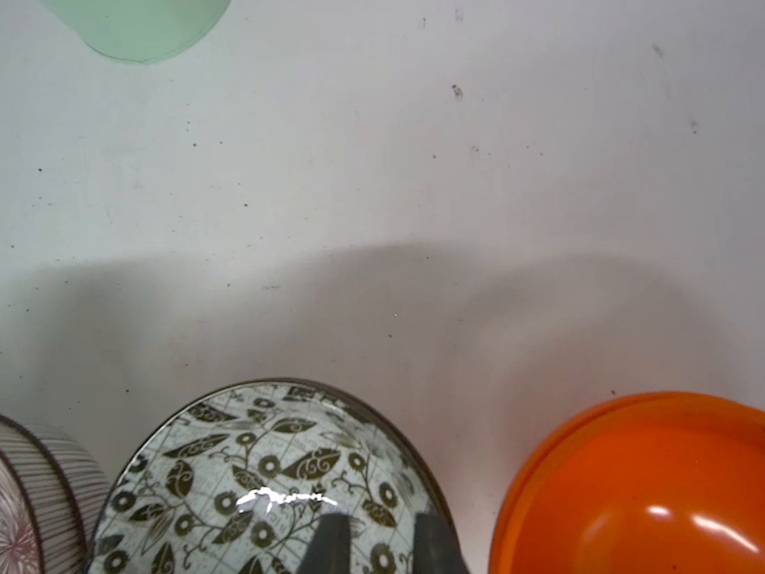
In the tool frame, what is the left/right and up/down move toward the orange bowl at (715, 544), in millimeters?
Move 115 mm right and 60 mm down.
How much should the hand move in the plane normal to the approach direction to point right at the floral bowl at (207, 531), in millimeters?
You'd move 63 mm left and 72 mm down.
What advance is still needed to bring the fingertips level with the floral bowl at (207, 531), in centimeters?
Around 5.4 cm forward.
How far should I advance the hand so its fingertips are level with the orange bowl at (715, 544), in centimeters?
About 4.2 cm, forward only.
